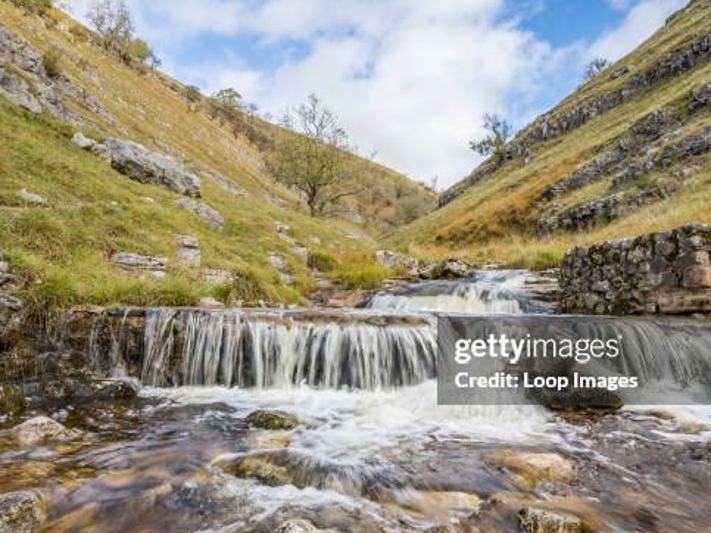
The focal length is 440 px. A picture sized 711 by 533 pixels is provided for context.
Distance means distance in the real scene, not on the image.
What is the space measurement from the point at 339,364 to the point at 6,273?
18.8 feet

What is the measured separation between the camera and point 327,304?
14.8 m

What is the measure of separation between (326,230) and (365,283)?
343 inches

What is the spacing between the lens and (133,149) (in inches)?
741

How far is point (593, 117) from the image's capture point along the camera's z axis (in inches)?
1881

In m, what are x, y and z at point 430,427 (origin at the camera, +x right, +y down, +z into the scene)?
(1.01, 2.17, 6.00)

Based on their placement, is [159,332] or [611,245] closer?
[159,332]

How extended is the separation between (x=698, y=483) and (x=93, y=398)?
7.64 m

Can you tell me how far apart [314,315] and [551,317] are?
16.2 ft

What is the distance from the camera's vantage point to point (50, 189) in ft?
42.4

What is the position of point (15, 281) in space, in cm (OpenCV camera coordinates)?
(-568, 25, 740)

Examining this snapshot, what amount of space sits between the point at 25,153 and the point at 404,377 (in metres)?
13.9

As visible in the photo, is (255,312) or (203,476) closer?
(203,476)

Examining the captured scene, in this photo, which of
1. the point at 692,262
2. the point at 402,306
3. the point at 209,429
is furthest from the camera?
the point at 402,306

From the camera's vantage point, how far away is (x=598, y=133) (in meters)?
40.2

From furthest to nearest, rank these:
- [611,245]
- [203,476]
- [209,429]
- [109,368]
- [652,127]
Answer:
[652,127], [611,245], [109,368], [209,429], [203,476]

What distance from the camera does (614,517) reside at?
3.63m

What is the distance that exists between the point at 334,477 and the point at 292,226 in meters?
17.8

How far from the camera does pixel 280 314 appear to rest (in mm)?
8758

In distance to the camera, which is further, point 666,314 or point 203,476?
point 666,314

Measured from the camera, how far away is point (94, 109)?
2629 cm

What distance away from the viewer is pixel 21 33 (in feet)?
86.8

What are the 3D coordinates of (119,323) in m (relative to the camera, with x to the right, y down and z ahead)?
(-4.04, 0.97, 7.60)
